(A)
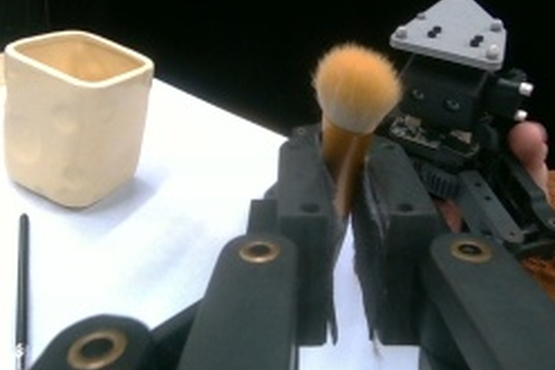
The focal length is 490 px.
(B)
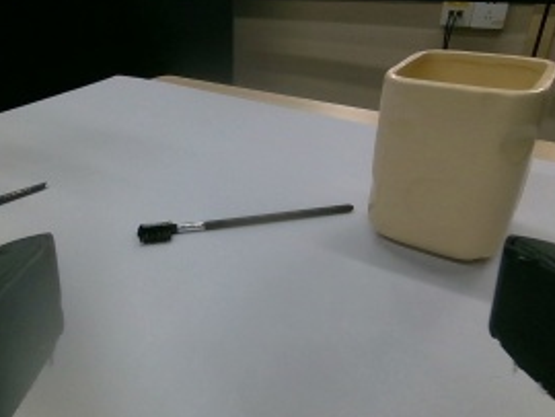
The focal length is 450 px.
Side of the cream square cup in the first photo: left.
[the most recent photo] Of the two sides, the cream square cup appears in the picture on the right.
